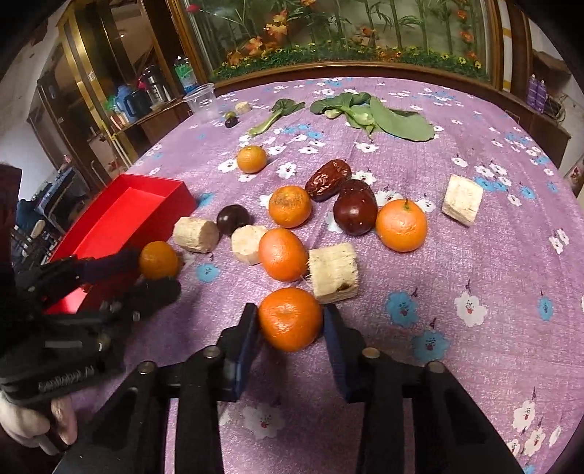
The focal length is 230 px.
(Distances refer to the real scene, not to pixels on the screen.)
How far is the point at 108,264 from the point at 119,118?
207.7 centimetres

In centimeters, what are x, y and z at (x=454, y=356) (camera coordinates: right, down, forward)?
(9.7, 6.1, 9.3)

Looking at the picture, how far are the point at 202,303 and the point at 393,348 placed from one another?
0.426ft

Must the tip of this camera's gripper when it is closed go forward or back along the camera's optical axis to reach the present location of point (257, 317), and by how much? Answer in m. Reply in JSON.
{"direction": "back", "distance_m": 0.018}

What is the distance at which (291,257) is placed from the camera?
0.128 metres

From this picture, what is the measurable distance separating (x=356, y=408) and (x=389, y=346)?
0.129 ft

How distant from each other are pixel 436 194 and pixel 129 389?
9.55 inches

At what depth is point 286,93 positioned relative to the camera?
0.440 m

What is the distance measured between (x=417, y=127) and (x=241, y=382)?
34.6 cm

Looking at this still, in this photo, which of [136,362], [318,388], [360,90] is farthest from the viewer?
[360,90]

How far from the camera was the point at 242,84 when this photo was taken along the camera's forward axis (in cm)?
105.6

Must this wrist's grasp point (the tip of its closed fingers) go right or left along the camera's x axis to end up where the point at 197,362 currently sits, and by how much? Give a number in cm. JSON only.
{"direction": "left", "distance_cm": 3.5}

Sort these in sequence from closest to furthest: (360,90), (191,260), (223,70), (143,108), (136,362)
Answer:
(136,362) → (191,260) → (360,90) → (223,70) → (143,108)

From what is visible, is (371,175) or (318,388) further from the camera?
(371,175)

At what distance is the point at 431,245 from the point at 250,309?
132 mm

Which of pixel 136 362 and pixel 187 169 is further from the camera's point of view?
pixel 187 169

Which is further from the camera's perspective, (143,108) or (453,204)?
(143,108)

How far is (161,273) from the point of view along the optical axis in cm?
15.7

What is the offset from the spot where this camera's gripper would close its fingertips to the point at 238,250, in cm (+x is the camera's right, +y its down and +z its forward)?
(-3.6, -3.8, 2.5)

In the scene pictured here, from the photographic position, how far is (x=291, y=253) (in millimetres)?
128

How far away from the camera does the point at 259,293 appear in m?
0.147

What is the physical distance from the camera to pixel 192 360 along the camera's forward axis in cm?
7.1

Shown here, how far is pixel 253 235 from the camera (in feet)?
0.513

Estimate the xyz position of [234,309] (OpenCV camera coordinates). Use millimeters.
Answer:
(-36, 38, 143)

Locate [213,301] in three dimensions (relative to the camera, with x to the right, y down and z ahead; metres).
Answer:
(-0.053, 0.035, 0.150)

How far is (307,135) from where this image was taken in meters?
0.267

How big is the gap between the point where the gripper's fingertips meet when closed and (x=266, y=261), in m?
0.034
